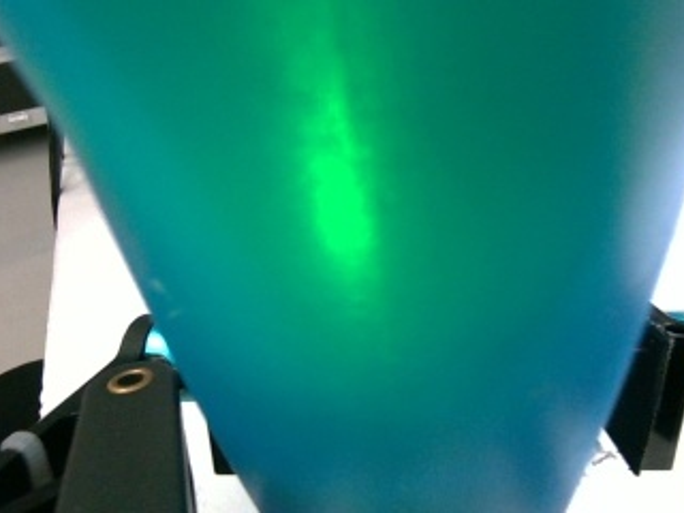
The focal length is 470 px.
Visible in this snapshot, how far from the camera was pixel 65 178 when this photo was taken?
29.2 centimetres

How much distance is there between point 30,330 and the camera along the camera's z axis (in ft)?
3.85

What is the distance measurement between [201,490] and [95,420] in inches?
3.76

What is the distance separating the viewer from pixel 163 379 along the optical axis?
0.07m

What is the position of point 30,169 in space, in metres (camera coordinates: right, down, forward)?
(-1.122, -0.314, 1.757)

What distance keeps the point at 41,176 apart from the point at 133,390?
1967 mm

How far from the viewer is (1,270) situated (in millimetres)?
1361

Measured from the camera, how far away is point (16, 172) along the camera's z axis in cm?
175.5

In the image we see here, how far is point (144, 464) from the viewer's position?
54mm

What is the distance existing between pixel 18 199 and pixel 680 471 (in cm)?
191.6

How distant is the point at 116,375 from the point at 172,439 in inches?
0.73

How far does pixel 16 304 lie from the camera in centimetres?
125.1

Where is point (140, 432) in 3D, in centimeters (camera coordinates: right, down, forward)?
(-2.5, 2.2, 5.9)

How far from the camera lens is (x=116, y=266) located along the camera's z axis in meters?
0.23

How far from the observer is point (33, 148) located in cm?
187.0

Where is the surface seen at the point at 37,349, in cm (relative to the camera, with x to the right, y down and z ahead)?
(-70.4, 21.6, 112.5)
